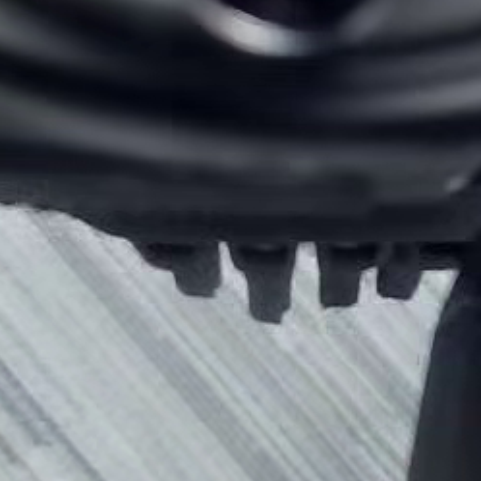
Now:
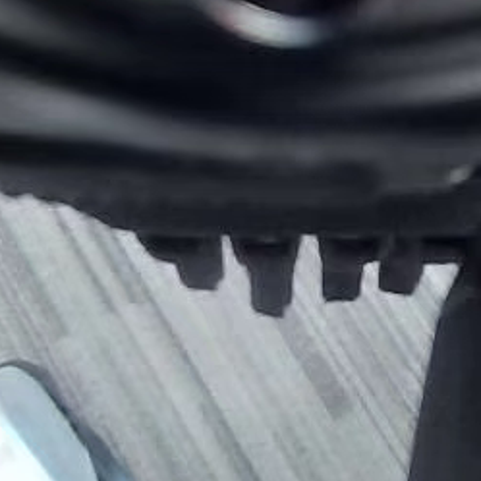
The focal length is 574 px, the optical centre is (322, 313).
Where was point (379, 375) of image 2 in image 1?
[329, 458]
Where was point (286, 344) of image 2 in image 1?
[224, 449]
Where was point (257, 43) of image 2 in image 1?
moved
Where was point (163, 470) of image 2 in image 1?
out of view
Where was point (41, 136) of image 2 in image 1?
on the gripper
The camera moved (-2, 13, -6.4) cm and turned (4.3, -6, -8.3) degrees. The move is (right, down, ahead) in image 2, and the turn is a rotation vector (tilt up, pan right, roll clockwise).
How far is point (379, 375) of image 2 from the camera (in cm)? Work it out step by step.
Match in image 1: (329, 458)
Lens distortion: small
Without the rotation = (329, 458) rotated by (-4.3, 6, 8.3) degrees = (365, 509)
Disparity in y = 509 - 375 = 134 px
Pixels from centre = 509 - 313 = 196 px
Depth = (focal length × move down - pixels from centre × move ahead) / disparity = (574 × 13 - 196 × (-6.4)) / 134 = (7462 - (-1254.4)) / 134 = 8716.4 / 134 = 65.0 cm
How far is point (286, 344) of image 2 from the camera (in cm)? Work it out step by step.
Match in image 1: (224, 449)
Lens distortion: small
Without the rotation = (224, 449) rotated by (-4.3, 6, 8.3) degrees = (262, 482)
Disparity in y = 482 - 344 = 138 px
Pixels from centre = 482 - 313 = 169 px
Depth = (focal length × move down - pixels from centre × move ahead) / disparity = (574 × 13 - 169 × (-6.4)) / 138 = (7462 - (-1081.6)) / 138 = 8543.6 / 138 = 61.9 cm
